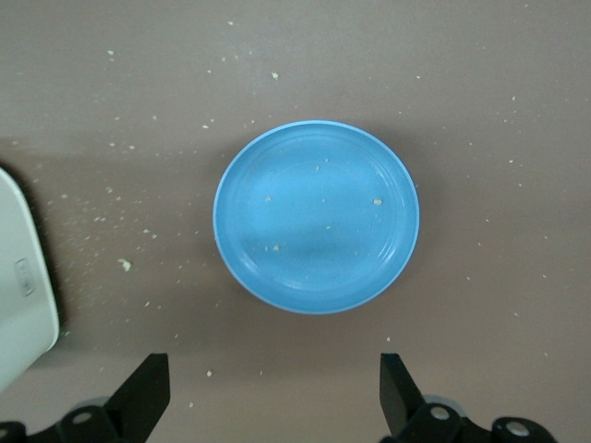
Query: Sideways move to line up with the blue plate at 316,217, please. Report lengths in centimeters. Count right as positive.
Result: 2.8
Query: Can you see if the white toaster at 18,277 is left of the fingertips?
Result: yes
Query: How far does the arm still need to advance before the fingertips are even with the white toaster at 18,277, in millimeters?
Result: 177
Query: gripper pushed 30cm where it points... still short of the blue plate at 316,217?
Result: no
